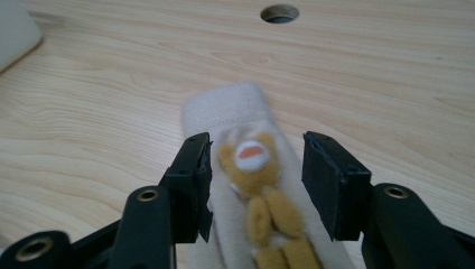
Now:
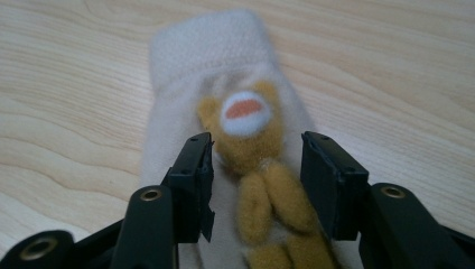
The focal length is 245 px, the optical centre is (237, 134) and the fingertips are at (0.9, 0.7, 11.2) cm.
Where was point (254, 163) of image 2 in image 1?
[258, 189]
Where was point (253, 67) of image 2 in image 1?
[256, 123]
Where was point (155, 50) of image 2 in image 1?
[186, 112]
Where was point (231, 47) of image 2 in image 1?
[240, 110]
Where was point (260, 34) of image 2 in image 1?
[261, 99]
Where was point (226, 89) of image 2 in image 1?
[238, 139]
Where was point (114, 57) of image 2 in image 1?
[154, 116]
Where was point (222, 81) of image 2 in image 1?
[234, 133]
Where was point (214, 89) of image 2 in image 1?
[229, 139]
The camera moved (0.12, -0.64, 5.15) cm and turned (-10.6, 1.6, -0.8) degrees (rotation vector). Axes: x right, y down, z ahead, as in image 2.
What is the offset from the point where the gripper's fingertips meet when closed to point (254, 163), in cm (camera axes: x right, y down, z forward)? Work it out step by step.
Match in image 1: (258, 189)
Lens distortion: small
With the camera's turn undone = (258, 189) rotated by (10.6, -1.6, 0.8) degrees = (250, 143)
Parallax in y = 143 - 163 = -20 px
Pixels from centre = 143 - 134 = 9 px
Depth = (focal length * move down - pixels from centre * move ahead) / parallax = (245 * (-0.64) - 9 * 5.15) / (-20) = (-156.8 - 46.35) / (-20) = -203.15 / (-20) = 10.2 cm
Right of the camera = (x - centre x) * depth / focal length = (254 - 237) * 10.2 / 245 = 0.7 cm
Down from the camera = (y - centre y) * depth / focal length = (163 - 134) * 10.2 / 245 = 1.2 cm
Offset = (right, down, depth) - fingertips = (0.7, 1.2, 10.2) - (0.9, 0.7, 11.2) = (-0.2, 0.5, -1.0) cm
Between the fingers? yes
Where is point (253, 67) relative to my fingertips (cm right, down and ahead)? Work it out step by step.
Match in image 1: (256, 123)
Lens distortion: small
With the camera's turn undone = (256, 123) rotated by (10.6, -1.6, 0.8) degrees = (250, 77)
Parallax in y = 77 - 67 = 10 px
Pixels from centre = 77 - 134 = -57 px
Depth = (focal length * move down - pixels from centre * move ahead) / parallax = (245 * (-0.64) - (-57) * 5.15) / 10 = (-156.8 - (-293.55)) / 10 = 136.75 / 10 = 13.7 cm
Right of the camera = (x - centre x) * depth / focal length = (253 - 237) * 13.7 / 245 = 0.9 cm
Down from the camera = (y - centre y) * depth / focal length = (67 - 134) * 13.7 / 245 = -3.7 cm
Offset = (right, down, depth) - fingertips = (0.9, -3.7, 13.7) - (0.9, 0.7, 11.2) = (0.0, -4.4, 2.5) cm
Between the fingers? no
